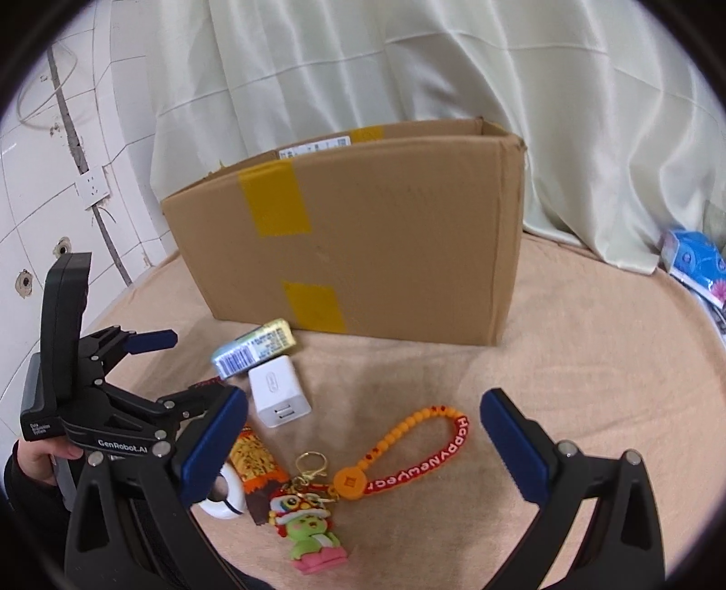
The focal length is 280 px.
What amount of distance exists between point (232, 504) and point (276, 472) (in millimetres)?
38

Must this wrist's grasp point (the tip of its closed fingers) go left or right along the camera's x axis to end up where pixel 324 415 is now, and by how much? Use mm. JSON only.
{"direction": "left", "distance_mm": 30}

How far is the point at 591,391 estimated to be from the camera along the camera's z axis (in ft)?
0.50

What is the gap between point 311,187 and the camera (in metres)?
0.16

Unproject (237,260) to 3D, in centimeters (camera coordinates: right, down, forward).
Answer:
(-11.1, -4.1, 22.5)

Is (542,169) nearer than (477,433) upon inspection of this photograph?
No

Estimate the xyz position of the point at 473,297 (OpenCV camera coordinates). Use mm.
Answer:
(75, -6, 182)

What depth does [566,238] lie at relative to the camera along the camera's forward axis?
0.963 ft

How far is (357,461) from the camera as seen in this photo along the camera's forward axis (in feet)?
0.52

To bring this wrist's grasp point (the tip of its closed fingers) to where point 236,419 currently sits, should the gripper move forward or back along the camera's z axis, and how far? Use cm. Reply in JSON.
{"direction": "back", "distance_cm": 3.5}

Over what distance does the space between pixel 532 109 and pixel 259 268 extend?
375mm

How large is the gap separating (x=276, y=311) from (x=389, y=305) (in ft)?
0.37

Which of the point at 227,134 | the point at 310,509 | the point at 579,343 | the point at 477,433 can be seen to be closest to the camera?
the point at 310,509

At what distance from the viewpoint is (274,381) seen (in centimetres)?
19.1

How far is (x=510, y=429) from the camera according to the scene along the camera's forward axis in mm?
80

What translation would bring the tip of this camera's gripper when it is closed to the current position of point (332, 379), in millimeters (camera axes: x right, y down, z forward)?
(-27, 21, 86)

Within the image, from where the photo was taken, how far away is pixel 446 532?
0.11 meters

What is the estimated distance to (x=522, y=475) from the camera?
6.7cm

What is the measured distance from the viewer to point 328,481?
0.486 ft

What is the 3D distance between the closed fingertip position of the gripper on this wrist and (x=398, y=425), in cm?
5.6

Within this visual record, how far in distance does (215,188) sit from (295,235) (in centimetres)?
7.9

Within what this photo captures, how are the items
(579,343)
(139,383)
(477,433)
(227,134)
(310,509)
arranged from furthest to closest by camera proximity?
(227,134) → (139,383) → (579,343) → (477,433) → (310,509)

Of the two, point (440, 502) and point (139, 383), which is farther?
point (139, 383)

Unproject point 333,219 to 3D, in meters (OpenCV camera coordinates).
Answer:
(-0.020, -0.056, 0.172)

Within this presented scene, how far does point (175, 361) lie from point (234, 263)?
146 mm

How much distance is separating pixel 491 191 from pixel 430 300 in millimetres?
90
